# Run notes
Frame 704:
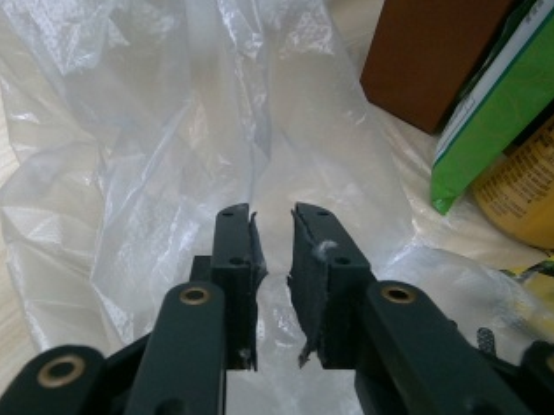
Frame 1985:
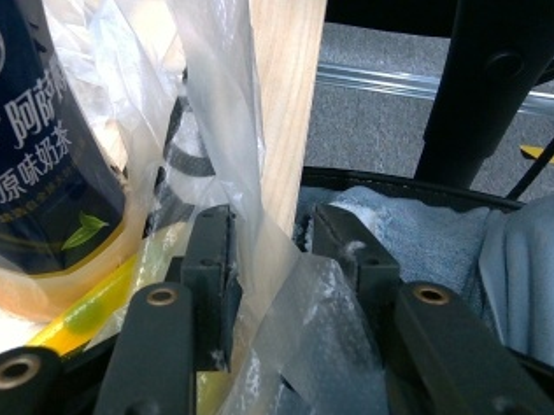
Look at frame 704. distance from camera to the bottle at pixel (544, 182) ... 17cm
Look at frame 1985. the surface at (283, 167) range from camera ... 17cm
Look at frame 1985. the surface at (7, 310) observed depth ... 11cm
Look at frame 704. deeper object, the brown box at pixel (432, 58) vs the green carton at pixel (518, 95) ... the brown box
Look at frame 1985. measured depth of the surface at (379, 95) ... 108cm
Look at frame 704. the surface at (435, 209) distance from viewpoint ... 20cm
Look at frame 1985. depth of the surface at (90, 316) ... 11cm
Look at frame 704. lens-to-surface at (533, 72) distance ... 14cm
